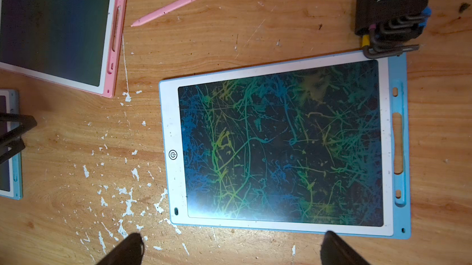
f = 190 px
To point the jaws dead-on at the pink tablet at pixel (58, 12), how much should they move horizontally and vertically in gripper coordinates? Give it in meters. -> left by 0.285, up by 0.118
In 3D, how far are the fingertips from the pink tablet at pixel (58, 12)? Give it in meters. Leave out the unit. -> 0.423
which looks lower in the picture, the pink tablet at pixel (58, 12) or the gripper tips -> the gripper tips
